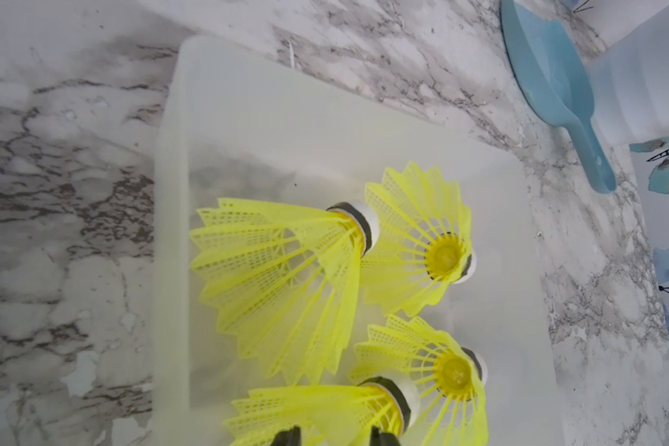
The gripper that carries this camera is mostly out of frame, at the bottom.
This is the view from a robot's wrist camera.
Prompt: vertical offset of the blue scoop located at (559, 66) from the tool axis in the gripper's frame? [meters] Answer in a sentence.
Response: For the arm to point straight at the blue scoop located at (559, 66), its up/down shift in gripper coordinates is 0.097 m up.

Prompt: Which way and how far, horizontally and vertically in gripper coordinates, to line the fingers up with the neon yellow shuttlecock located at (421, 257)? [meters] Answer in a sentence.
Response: In the gripper's own frame, pointing the fingers straight at the neon yellow shuttlecock located at (421, 257) calls for a shift of 0.039 m right and 0.022 m up.

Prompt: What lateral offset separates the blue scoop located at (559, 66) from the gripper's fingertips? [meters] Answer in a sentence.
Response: Measured left/right from the fingertips, the blue scoop located at (559, 66) sits 0.254 m right.

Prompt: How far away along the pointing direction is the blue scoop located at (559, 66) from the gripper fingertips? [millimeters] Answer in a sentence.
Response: The axial distance from the jaws to the blue scoop located at (559, 66) is 357 mm.

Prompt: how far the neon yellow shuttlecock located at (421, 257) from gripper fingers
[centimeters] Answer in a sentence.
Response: The neon yellow shuttlecock located at (421, 257) lies roughly 8.1 cm from the fingertips.

